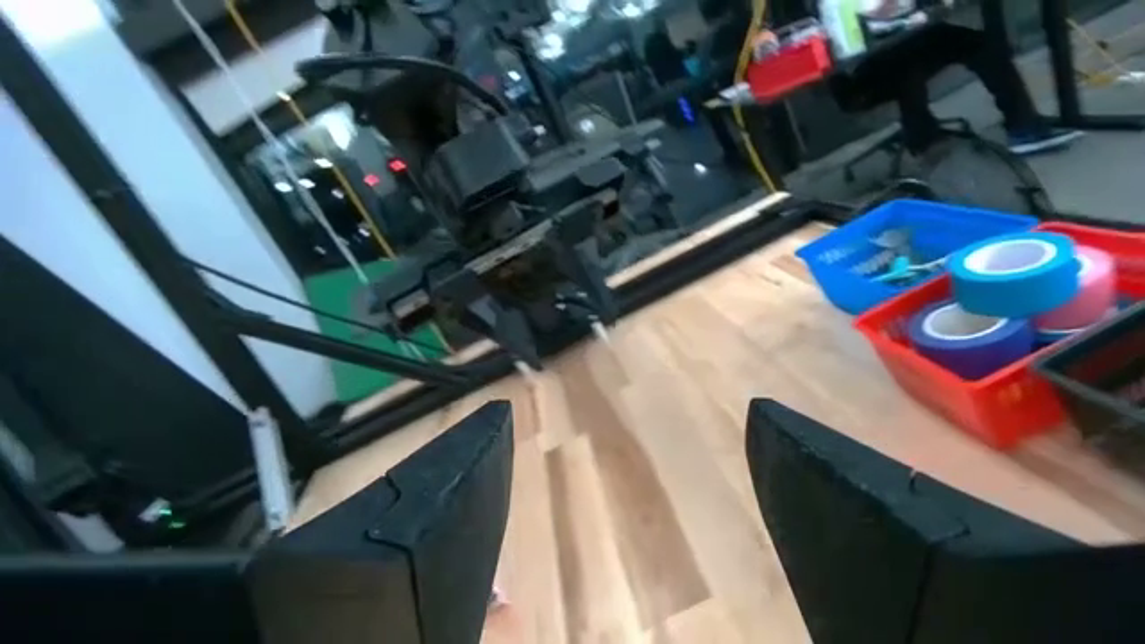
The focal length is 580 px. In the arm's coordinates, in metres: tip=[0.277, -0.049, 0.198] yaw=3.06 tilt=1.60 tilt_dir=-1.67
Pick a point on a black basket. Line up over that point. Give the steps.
Black basket: pixel (1095, 365)
Spot straight below the gripper: below the image
Gap right in the image ~ 0.195 m
Gap up in the image ~ 0.165 m
Image right, in the arm's axes = (cos(yaw), sin(yaw)) = (cos(3.06), sin(3.06)) = (-0.997, 0.082)
Image up, in the arm's axes = (-sin(yaw), cos(yaw)) = (-0.082, -0.997)
Move = gap right * image right + gap up * image up = 0.195 * (-0.997, 0.082) + 0.165 * (-0.082, -0.997) = (-0.208, -0.149) m
Target = tip + move = (0.277, -0.049) + (-0.208, -0.149) = (0.069, -0.198) m
Length of the move = sqrt((-0.208)**2 + (-0.149)**2) = 0.256 m
Lined up already (within 0.02 m)? 0.256 >= 0.02, so no
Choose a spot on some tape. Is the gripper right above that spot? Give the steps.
Tape: pixel (1015, 269)
Spot straight below the gripper: below the image
Gap right in the image ~ 0.203 m
Gap up in the image ~ 0.224 m
Image right, in the arm's axes = (cos(yaw), sin(yaw)) = (cos(3.06), sin(3.06)) = (-0.997, 0.082)
Image up, in the arm's axes = (-sin(yaw), cos(yaw)) = (-0.082, -0.997)
Move = gap right * image right + gap up * image up = 0.203 * (-0.997, 0.082) + 0.224 * (-0.082, -0.997) = (-0.221, -0.207) m
Target = tip + move = (0.277, -0.049) + (-0.221, -0.207) = (0.056, -0.256) m
Length of the move = sqrt((-0.221)**2 + (-0.207)**2) = 0.303 m
Lined up (within 0.02 m)? 0.303 >= 0.02, so no
